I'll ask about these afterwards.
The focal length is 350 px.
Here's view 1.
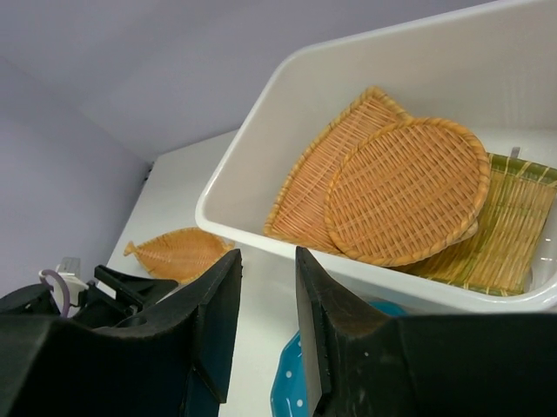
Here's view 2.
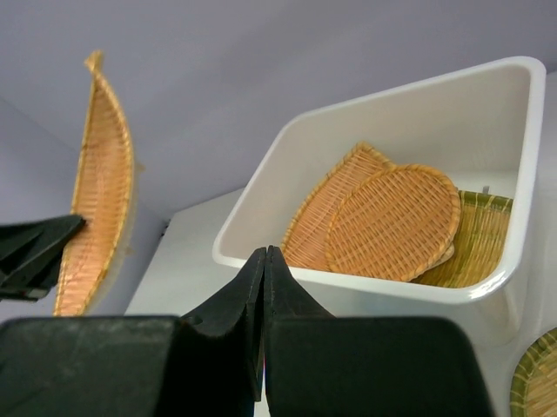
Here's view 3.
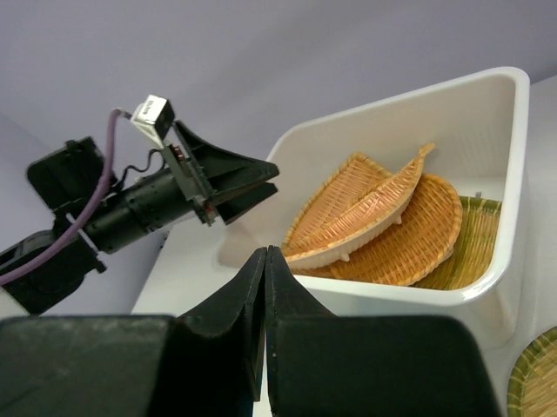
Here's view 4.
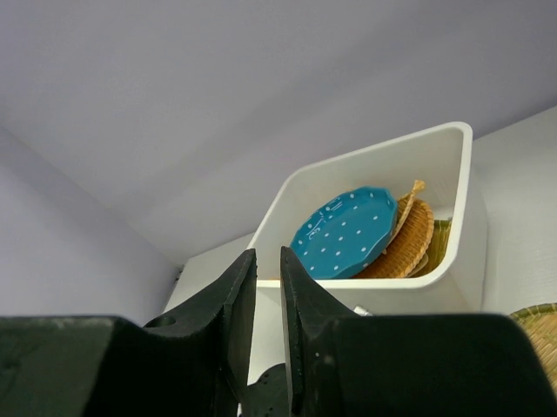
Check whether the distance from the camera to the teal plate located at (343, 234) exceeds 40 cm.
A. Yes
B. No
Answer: A.
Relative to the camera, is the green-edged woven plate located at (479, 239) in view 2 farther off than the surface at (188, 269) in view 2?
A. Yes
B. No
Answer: B.
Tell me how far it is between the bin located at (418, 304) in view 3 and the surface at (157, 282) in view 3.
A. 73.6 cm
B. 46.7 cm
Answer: A.
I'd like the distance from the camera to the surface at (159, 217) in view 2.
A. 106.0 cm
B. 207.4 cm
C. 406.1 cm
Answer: A.
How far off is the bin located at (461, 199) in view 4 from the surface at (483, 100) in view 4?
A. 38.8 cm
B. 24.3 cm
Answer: A.
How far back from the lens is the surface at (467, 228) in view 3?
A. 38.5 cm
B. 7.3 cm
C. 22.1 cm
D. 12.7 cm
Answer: A.
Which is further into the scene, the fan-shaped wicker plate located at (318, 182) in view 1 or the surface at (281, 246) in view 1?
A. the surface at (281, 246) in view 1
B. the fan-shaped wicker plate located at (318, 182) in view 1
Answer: B.
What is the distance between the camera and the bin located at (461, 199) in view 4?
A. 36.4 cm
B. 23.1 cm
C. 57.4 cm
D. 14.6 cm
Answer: A.
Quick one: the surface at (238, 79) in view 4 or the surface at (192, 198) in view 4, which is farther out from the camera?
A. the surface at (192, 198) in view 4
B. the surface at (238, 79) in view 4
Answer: A.
